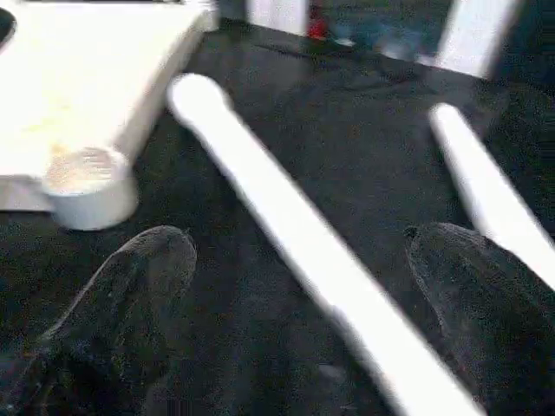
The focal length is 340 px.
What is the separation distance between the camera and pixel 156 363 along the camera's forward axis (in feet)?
0.25

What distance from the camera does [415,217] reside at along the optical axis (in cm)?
24.8

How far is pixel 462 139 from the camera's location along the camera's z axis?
0.983 ft

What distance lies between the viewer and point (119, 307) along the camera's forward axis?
65 mm

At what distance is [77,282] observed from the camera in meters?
0.21

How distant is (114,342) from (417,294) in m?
0.18

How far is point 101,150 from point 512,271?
0.25 meters

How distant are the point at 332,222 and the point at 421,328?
88 millimetres

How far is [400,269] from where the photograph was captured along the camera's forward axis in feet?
0.70

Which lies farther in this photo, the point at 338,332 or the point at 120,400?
the point at 338,332

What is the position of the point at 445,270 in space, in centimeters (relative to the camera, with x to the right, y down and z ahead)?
(4.6, 1.6, 9.4)

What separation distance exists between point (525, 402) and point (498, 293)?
22mm

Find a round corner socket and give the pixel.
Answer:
(88,186)

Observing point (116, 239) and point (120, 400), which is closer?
point (120, 400)

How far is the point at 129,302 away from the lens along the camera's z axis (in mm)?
68

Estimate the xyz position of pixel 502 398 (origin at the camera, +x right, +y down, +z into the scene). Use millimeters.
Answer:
(48, 40, 72)

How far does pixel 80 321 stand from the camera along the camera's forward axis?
61 millimetres

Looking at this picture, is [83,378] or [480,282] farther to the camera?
[480,282]
